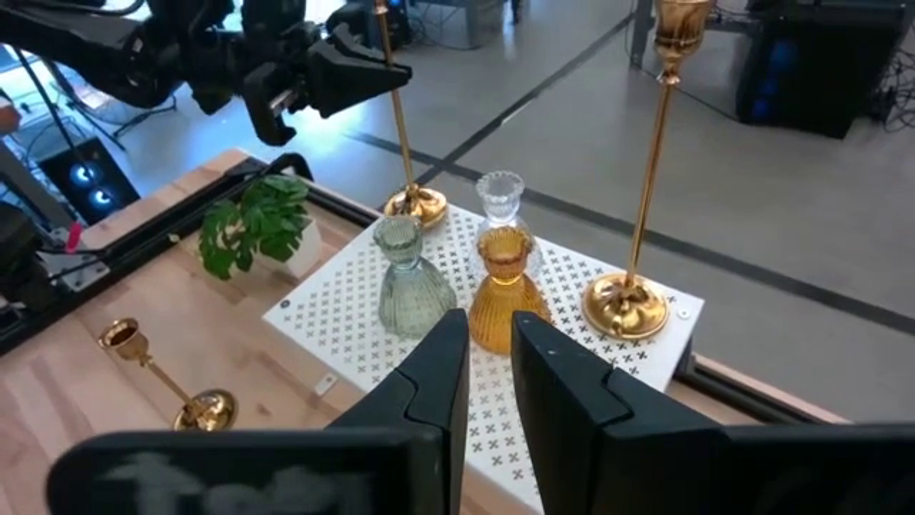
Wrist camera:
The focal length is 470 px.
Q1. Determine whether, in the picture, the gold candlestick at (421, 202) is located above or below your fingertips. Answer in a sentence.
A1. The gold candlestick at (421, 202) appears above the fingertips in the picture.

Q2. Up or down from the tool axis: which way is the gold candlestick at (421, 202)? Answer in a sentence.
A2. It's down.

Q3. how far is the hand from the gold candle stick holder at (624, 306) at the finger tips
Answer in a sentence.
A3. That's about 28.8 cm.

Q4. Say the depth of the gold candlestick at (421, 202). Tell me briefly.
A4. Looks like 48.9 cm.

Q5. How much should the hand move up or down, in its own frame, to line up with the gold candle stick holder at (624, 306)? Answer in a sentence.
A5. You'd move 11.3 cm down.

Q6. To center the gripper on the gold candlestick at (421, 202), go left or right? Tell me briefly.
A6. Left!

